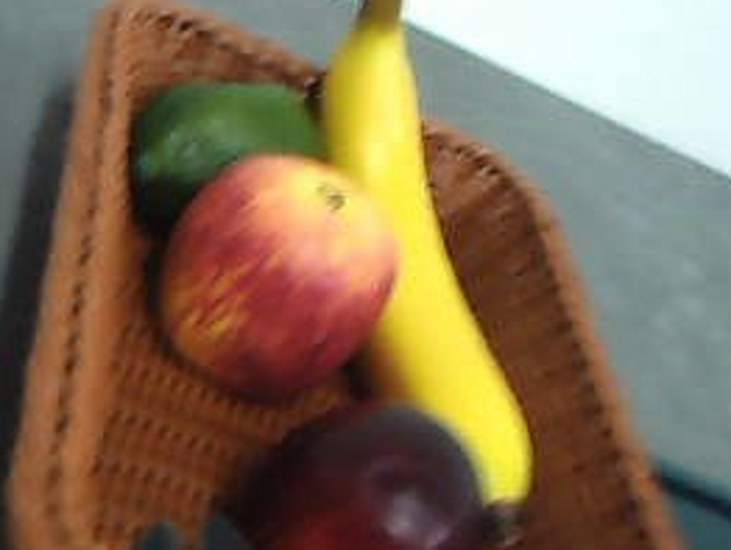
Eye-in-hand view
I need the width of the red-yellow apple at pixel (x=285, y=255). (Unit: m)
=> About 0.066 metres.
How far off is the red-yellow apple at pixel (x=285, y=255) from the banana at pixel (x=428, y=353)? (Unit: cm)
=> About 7.0 centimetres.
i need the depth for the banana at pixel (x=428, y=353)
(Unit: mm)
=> About 403 millimetres.
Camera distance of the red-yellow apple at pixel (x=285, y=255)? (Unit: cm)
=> About 36.3 centimetres.
